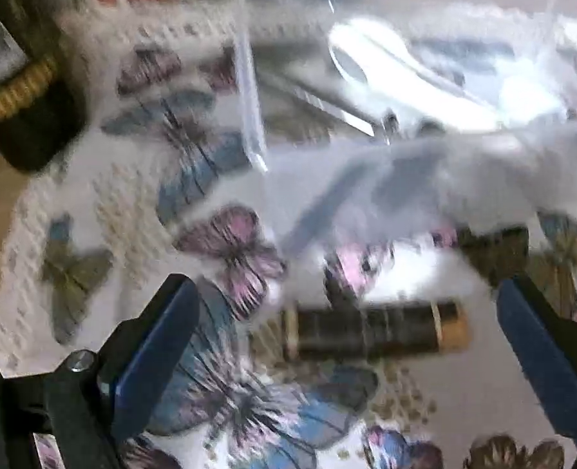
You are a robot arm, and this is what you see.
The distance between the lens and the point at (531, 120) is 18 centimeters.
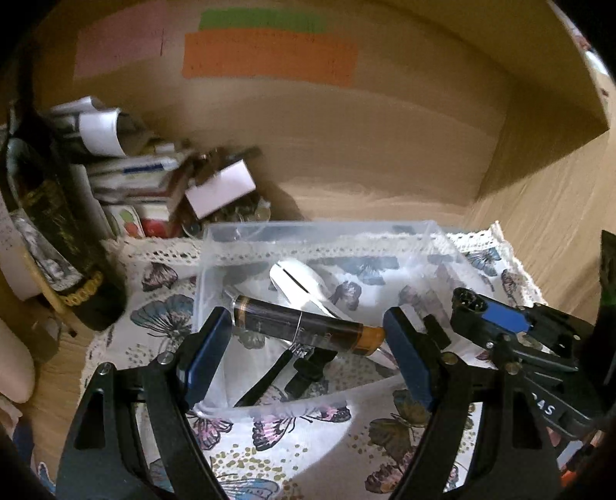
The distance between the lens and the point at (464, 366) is 6 centimeters.
